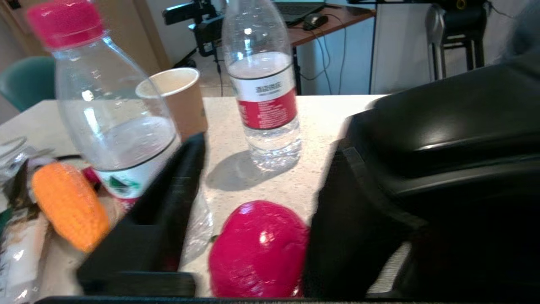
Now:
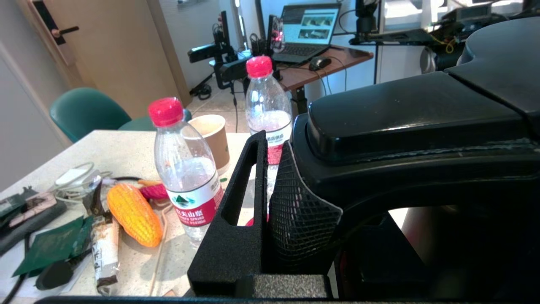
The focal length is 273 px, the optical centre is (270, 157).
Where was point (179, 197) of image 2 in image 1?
[112, 180]
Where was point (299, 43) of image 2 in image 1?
[290, 2]
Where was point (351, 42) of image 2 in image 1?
[348, 0]
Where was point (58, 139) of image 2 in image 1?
hidden
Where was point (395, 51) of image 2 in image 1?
[397, 9]
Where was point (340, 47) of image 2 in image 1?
[337, 5]
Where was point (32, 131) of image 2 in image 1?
out of view
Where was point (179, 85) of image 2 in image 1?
[159, 59]
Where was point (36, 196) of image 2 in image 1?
out of view
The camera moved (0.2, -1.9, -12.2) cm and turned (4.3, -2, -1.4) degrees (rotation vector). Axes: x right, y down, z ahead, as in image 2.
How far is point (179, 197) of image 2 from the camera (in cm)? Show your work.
In image 1: (112, 180)
Lens distortion: small
Corrected for the turn = (112, 180) rotated by (-4.3, 2, 1.4) degrees = (122, 196)
Shift in x = 122 - 179 = -57 px
Pixels from centre = 122 - 270 = -148 px
Depth = (focal length · move right - pixels from centre · move ahead) / shift = (273 · 0.2 - (-148) · (-12.2)) / (-57) = (54.6 - 1805.6) / (-57) = -1751 / (-57) = 30.7 cm
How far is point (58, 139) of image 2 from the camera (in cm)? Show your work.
In image 1: hidden, so can't triangulate
Depth by eye ≈ 171.1 cm
